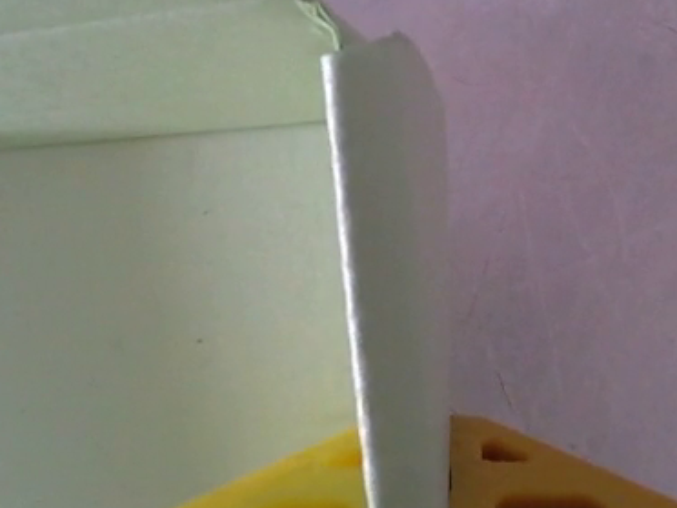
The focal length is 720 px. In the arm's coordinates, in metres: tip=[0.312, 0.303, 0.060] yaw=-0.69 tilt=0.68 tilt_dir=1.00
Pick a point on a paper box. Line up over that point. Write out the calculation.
Paper box: at (142, 193)
Going straight down, the gripper lands at: (446, 426)
Gap right in the image ≈ -0.062 m
Gap up in the image ≈ 0.046 m
Image right, in the arm's axes = (cos(yaw), sin(yaw)) = (cos(-0.69), sin(-0.69)) = (0.771, -0.637)
Image up, in the arm's axes = (-sin(yaw), cos(yaw)) = (0.637, 0.771)
Move = gap right * image right + gap up * image up = -0.062 * (0.771, -0.637) + 0.046 * (0.637, 0.771) = (-0.019, 0.075) m
New position = tip + move = (0.312, 0.303) + (-0.019, 0.075) = (0.293, 0.378) m
Length of the move = sqrt((-0.019)^2 + 0.075^2) = 0.077 m
Lined up already (within 0.02 m)? 0.077 >= 0.02, so no
